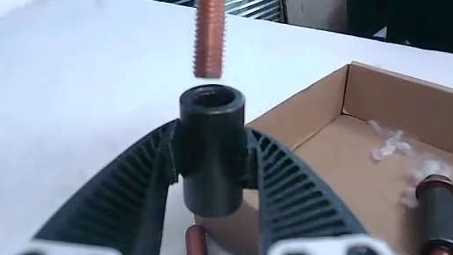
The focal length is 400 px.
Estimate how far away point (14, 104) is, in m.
0.34
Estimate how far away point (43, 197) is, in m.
0.23
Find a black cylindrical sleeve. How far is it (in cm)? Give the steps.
Location: (211, 114)
Edges: (212, 85), (212, 216)
Apparent size = 216 − 85 = 131 px
Real size ≈ 3.8 cm
Distance = focal length × real size / apparent size = 400 × 3.8 / 131 = 11.6 cm
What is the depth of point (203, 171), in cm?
11.2
